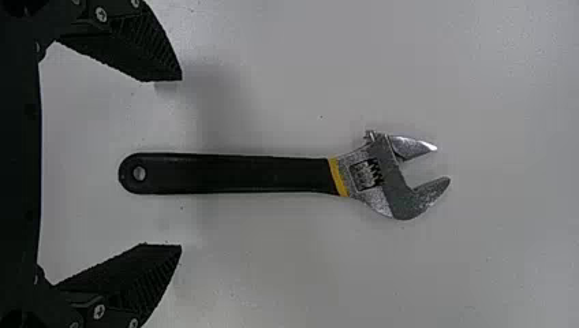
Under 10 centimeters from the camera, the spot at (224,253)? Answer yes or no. no
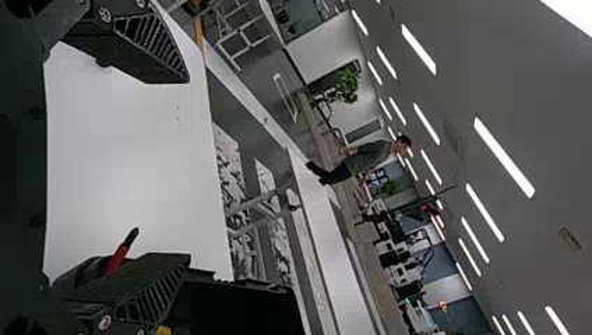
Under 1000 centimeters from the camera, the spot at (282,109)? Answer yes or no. yes
